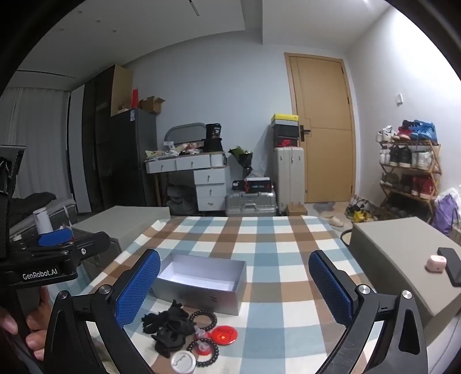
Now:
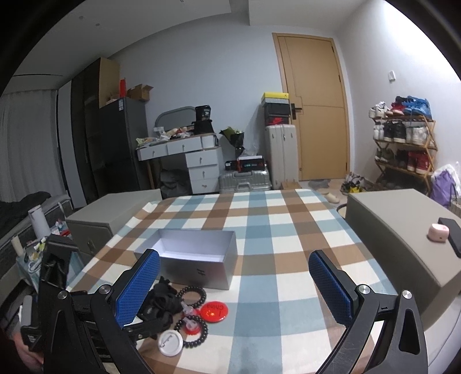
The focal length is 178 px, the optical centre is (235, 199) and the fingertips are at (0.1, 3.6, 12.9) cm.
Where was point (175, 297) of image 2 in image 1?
[188, 320]
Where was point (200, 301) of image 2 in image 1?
[211, 325]
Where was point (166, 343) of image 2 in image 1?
[179, 362]
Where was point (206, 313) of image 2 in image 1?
[217, 336]
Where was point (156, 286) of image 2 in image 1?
[170, 309]
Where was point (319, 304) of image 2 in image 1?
[321, 330]
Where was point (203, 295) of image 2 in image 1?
[214, 319]
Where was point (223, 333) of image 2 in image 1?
[233, 354]
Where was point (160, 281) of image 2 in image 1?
[173, 305]
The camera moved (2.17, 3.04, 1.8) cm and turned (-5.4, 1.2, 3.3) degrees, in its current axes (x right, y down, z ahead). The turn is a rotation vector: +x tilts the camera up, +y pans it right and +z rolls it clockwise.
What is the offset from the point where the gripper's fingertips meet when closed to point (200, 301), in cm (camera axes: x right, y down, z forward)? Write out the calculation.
In image 1: (211, 325)
Lens distortion: too large to triangulate
Estimated depth ≈ 24.7 cm
Right of the camera ≈ -5.6 cm
Down from the camera ≈ 16.4 cm
Offset = (right, down, depth) - fingertips = (-5.6, 16.4, 24.7) - (0.1, 3.6, 12.9) = (-5.7, 12.8, 11.8) cm
Between the fingers? no
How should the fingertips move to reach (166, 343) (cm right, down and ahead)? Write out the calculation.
In image 1: (179, 362)
Lens distortion: too large to triangulate
Estimated depth ≈ 17.2 cm
Right of the camera ≈ -9.6 cm
Down from the camera ≈ 20.0 cm
Offset = (right, down, depth) - fingertips = (-9.6, 20.0, 17.2) - (0.1, 3.6, 12.9) = (-9.7, 16.4, 4.3) cm
Between the fingers? no
